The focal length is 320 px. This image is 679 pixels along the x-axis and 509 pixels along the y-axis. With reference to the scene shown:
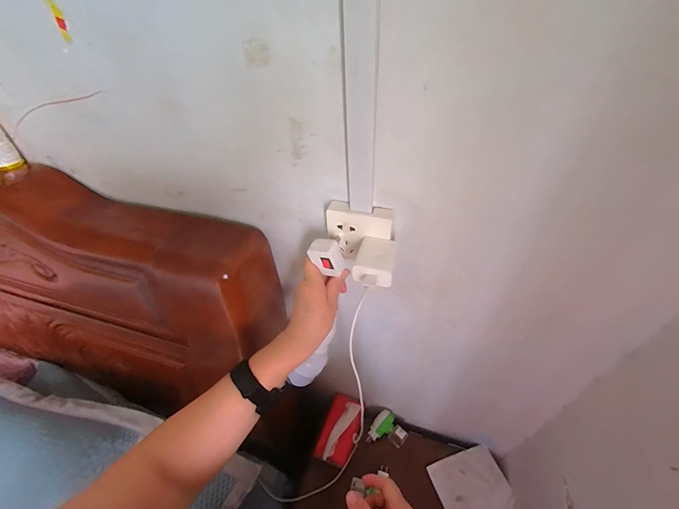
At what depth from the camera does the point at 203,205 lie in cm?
51.8

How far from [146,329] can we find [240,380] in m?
0.332

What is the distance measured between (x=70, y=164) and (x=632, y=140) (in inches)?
31.28

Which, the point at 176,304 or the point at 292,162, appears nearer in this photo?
the point at 292,162

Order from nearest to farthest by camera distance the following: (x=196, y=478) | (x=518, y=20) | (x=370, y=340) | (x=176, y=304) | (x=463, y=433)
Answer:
(x=518, y=20) → (x=196, y=478) → (x=176, y=304) → (x=370, y=340) → (x=463, y=433)

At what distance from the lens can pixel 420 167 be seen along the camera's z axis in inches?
14.09

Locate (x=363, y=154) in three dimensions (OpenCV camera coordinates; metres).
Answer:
(0.027, -0.112, 0.357)

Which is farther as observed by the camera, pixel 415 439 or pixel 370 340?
pixel 415 439

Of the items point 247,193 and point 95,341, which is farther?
point 95,341

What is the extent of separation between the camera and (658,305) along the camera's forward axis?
14.77 inches

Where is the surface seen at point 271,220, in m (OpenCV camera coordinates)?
(-0.105, -0.053, 0.499)

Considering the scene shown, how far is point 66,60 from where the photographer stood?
40.9cm

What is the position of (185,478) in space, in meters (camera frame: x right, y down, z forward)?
(-0.157, 0.228, 0.327)

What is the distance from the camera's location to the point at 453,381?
26.75 inches

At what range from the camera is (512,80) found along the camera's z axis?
0.987ft

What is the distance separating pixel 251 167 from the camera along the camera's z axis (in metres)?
0.434

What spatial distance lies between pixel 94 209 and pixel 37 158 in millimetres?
138

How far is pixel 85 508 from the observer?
10.71 inches

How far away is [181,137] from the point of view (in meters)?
0.478

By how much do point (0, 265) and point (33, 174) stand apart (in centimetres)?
23.4

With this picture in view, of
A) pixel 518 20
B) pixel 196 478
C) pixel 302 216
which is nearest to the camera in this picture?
pixel 518 20

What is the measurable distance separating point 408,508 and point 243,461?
415 millimetres

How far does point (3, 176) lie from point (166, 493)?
0.601m
